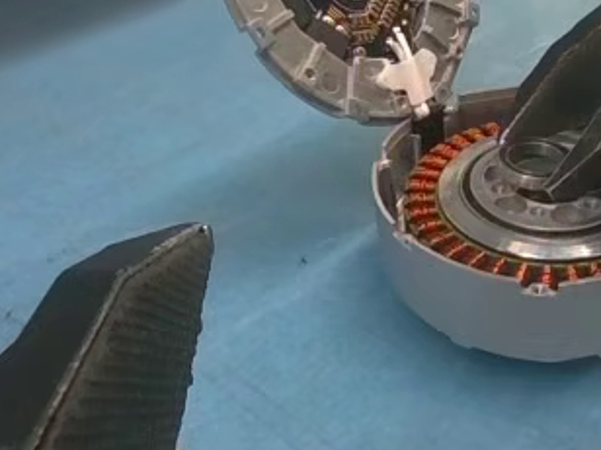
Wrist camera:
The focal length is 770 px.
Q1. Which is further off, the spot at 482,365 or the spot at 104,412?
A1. spot at 482,365

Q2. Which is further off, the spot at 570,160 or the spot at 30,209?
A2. spot at 30,209

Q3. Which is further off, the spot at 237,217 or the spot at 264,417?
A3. spot at 237,217

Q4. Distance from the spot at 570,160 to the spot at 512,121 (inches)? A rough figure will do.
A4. 1

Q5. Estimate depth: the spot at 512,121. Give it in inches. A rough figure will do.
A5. 8

